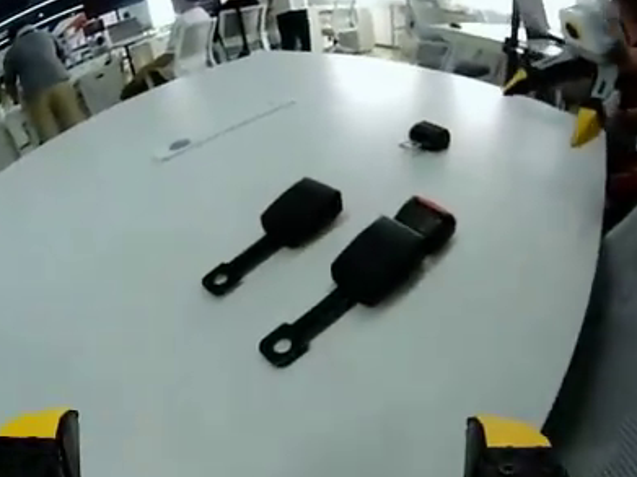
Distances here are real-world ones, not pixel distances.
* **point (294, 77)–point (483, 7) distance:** 392 centimeters
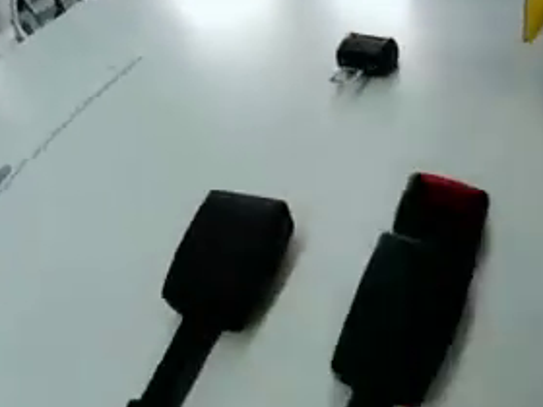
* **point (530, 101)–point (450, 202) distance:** 20 centimeters
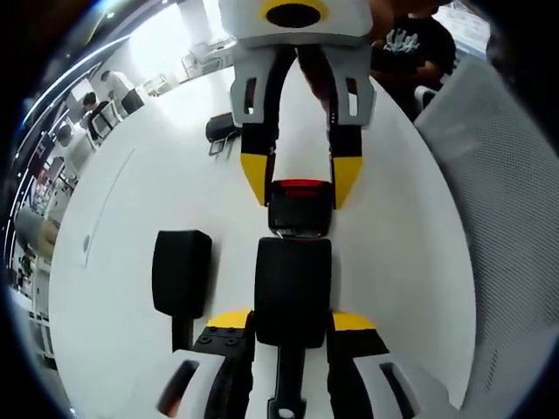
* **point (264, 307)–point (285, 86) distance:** 35 centimeters
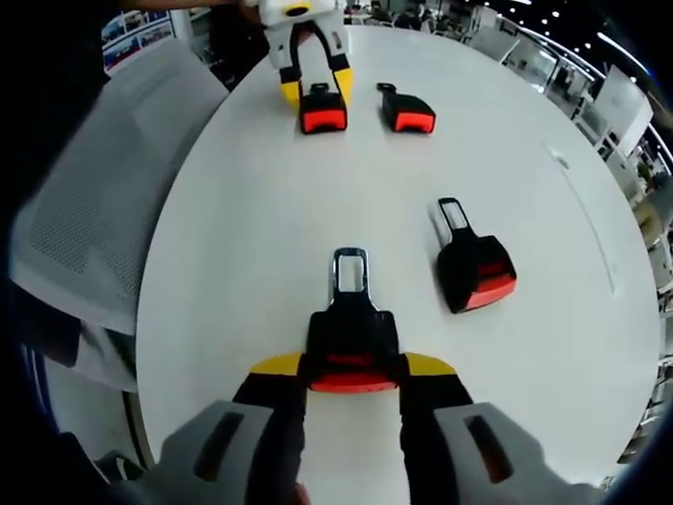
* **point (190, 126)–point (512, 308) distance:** 46 centimeters
